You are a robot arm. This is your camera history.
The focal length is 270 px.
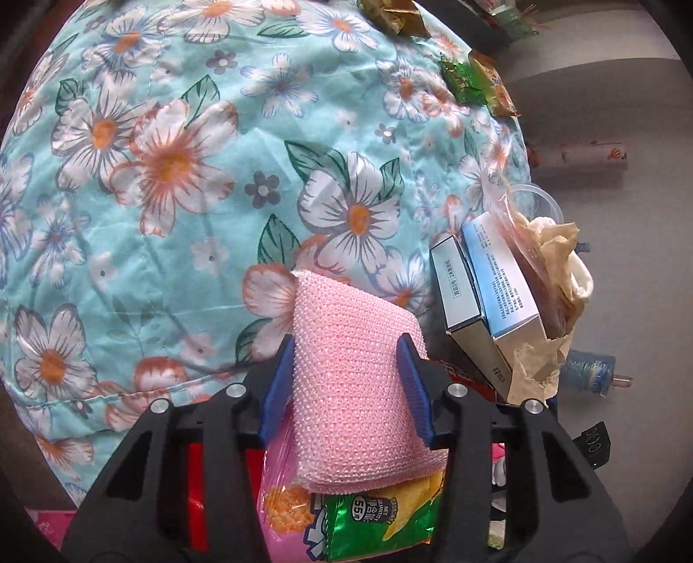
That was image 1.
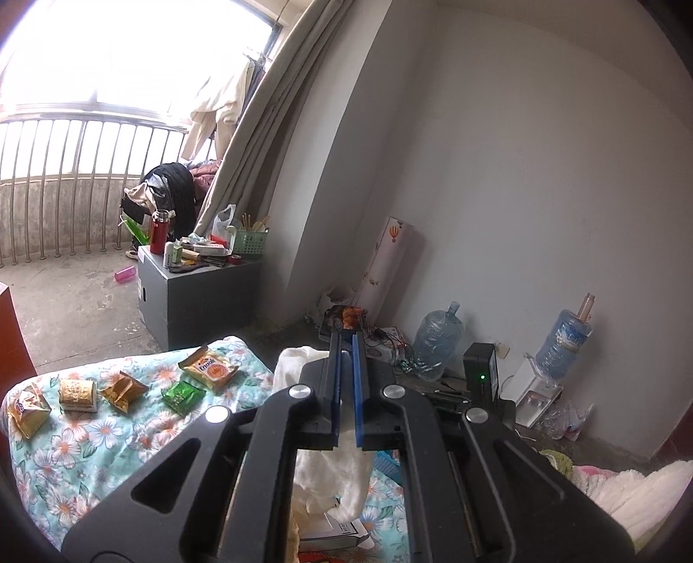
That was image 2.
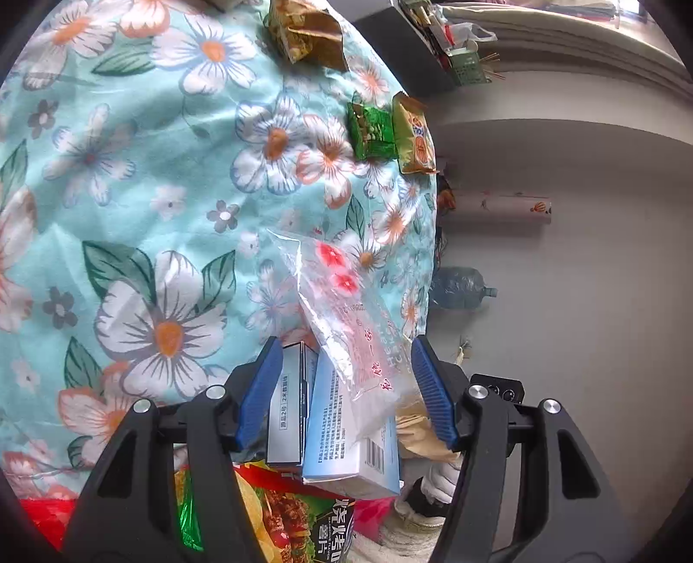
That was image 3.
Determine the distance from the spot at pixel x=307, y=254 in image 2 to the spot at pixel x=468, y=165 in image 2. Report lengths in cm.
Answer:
The real-world distance between the spot at pixel x=307, y=254 in image 2 and the spot at pixel x=468, y=165 in image 2 is approximately 113.4 centimeters.
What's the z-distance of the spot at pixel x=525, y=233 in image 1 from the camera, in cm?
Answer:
The z-distance from the camera to the spot at pixel x=525, y=233 in image 1 is 14.4 centimeters.
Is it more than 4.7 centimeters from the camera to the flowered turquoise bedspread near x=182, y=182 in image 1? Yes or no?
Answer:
yes
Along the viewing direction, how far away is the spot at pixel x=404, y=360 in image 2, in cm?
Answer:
The distance from the camera to the spot at pixel x=404, y=360 in image 2 is 155.9 centimeters.
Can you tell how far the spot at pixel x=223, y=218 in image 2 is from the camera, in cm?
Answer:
Relative to the camera, the spot at pixel x=223, y=218 in image 2 sits at a depth of 121.3 centimeters.
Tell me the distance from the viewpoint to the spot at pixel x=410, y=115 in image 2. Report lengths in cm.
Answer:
The spot at pixel x=410, y=115 in image 2 has a depth from the camera of 152.3 centimeters.
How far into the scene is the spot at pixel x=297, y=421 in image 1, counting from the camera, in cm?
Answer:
Along the camera's viewing axis, the spot at pixel x=297, y=421 in image 1 is 9.6 centimeters out.
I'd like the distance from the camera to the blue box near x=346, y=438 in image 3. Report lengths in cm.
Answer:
The scene depth at the blue box near x=346, y=438 in image 3 is 11.4 centimeters.
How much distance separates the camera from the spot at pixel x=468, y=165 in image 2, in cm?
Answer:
By my estimate, the spot at pixel x=468, y=165 in image 2 is 144.4 centimeters from the camera.
